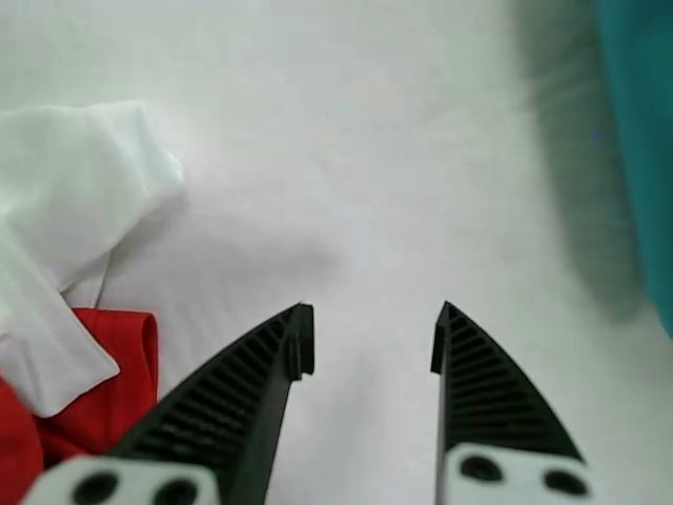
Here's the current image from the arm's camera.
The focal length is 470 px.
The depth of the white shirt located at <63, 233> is 16 centimetres.
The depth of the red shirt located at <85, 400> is 18 centimetres.
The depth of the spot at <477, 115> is 15 centimetres.
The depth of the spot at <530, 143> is 15 centimetres.
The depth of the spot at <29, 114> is 16 centimetres.
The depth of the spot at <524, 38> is 15 centimetres.
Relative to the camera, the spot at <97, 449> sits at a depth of 18 centimetres.
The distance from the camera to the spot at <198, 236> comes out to 17 centimetres.
